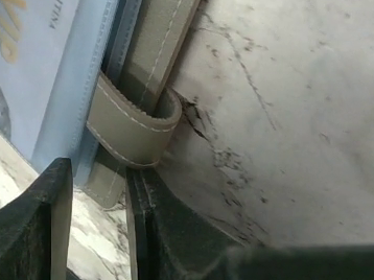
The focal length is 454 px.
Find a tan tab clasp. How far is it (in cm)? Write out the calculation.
Pixel: (135, 130)
Opposite edges: (89, 112), (170, 137)
Size in pixels = √((170 - 89)² + (137 - 112)²) = 85 px
Physical size ≈ 2.5 cm
Depth = focal length × physical size / size in pixels = 454 × 2.5 / 85 = 13.4 cm
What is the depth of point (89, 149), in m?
0.14
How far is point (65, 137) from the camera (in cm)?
14.4
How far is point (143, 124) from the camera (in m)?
0.12
